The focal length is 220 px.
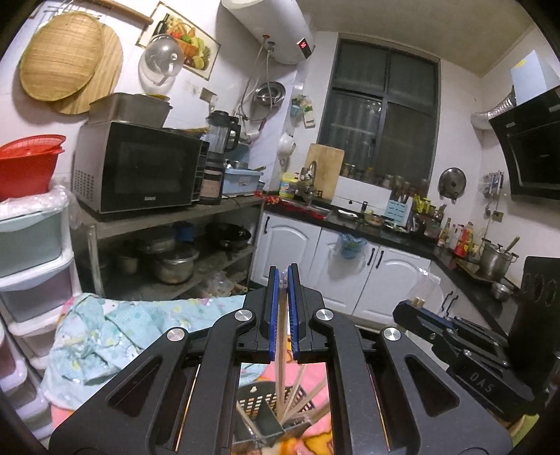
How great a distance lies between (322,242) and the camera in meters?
1.417

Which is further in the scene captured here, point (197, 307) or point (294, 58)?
point (294, 58)

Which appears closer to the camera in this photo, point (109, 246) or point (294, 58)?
point (109, 246)

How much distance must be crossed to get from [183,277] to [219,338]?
933mm

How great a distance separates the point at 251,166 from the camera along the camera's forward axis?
177.1 centimetres

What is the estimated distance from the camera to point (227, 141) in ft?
3.187

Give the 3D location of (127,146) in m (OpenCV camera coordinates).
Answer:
(-0.426, -0.216, 0.467)

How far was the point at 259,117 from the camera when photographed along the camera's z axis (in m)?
1.591

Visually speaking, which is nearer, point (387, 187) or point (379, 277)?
point (379, 277)

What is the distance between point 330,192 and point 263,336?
6.161ft

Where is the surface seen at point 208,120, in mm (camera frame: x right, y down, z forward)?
(-332, -475, 886)

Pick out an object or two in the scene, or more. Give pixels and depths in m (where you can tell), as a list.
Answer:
- light blue cloth (116, 329): 0.343 m
- wooden chopstick (280, 356)
- dark perforated utensil basket (265, 402): 0.254 m
- microwave (139, 168): 0.533 m

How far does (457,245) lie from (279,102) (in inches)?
71.50

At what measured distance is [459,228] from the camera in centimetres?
132.7

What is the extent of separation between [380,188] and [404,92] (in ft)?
3.529

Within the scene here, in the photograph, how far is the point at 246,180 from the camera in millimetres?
1300

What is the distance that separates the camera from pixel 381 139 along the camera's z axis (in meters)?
1.777

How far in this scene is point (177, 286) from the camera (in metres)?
0.855
